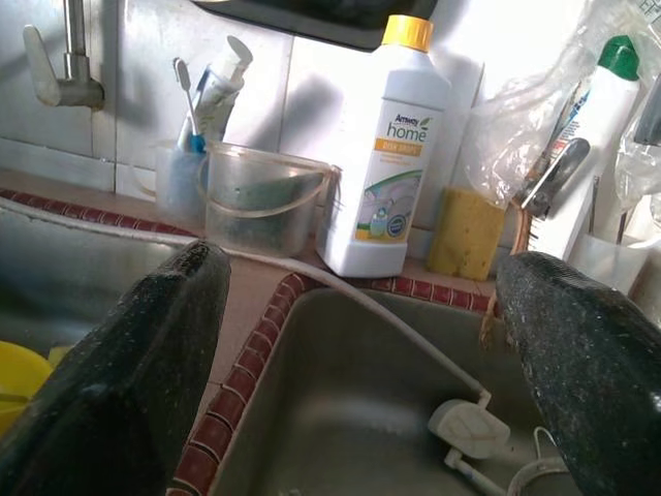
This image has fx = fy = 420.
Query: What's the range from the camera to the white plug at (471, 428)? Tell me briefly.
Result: From the viewpoint of this photo, the white plug at (471, 428) is 39.8 cm away.
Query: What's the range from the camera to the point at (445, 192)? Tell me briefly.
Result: From the viewpoint of this photo, the point at (445, 192) is 43.0 cm away.
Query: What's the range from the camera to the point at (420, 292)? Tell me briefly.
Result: From the viewpoint of this photo, the point at (420, 292) is 40.3 cm away.
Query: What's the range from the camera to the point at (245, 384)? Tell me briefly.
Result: From the viewpoint of this photo, the point at (245, 384) is 23.4 cm away.
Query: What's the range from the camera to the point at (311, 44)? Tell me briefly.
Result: From the viewpoint of this photo, the point at (311, 44) is 42.4 cm away.
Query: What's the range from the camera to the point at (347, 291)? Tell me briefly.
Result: From the viewpoint of this photo, the point at (347, 291) is 37.9 cm away.
